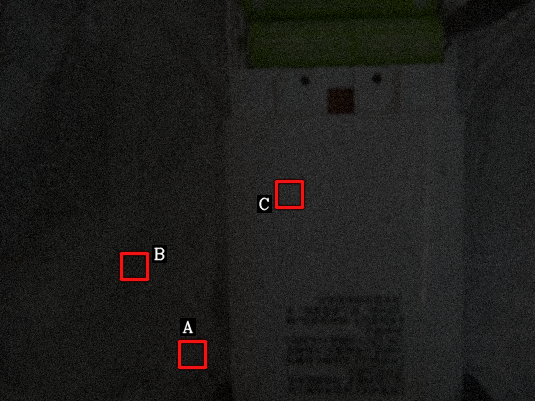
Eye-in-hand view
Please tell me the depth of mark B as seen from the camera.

Looks like 111mm.

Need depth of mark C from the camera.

79mm.

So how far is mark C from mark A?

That's roughly 56mm.

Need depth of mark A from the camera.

Close to 109mm.

